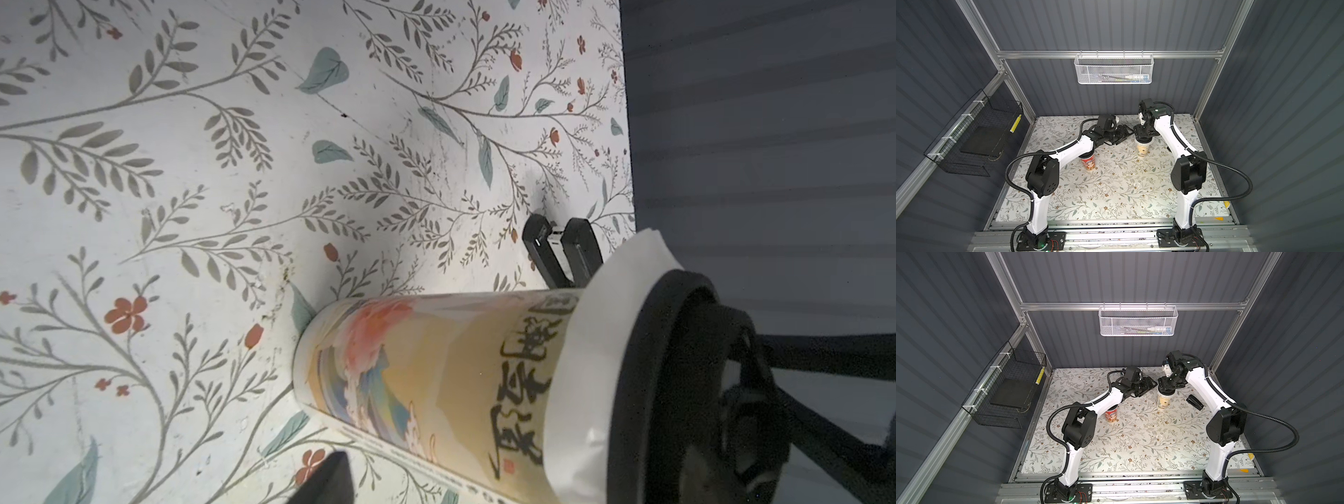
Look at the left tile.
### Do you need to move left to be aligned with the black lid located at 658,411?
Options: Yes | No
No

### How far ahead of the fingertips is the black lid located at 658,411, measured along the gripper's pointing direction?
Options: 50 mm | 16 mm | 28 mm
16 mm

